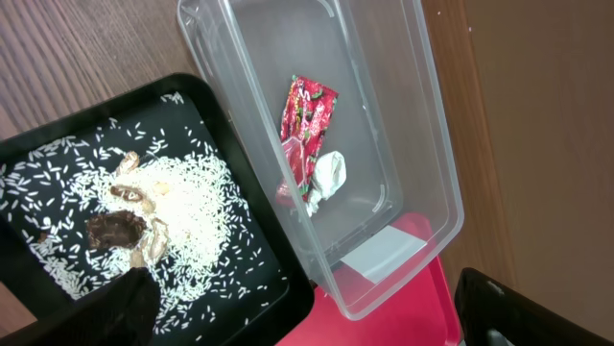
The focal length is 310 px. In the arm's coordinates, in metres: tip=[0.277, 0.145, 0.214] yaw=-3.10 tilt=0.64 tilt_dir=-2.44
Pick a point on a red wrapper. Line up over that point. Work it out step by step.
Red wrapper: at (312, 97)
Where the gripper would land: (183, 190)
Offset right in the picture ≈ 0.129 m
Offset up in the picture ≈ 0.095 m
Picture right, in the arm's axes = (cos(yaw), sin(yaw)) = (cos(-3.10), sin(-3.10)) = (-0.999, -0.042)
Picture up, in the arm's axes = (-sin(yaw), cos(yaw)) = (0.042, -0.999)
Move = offset right * picture right + offset up * picture up = 0.129 * (-0.999, -0.042) + 0.095 * (0.042, -0.999) = (-0.125, -0.100) m
Goal = tip + move = (0.277, 0.145) + (-0.125, -0.100) = (0.152, 0.045) m
Length of the move = sqrt((-0.125)^2 + (-0.100)^2) = 0.160 m
Lined up before moving (within 0.02 m)? 0.160 >= 0.02, so no
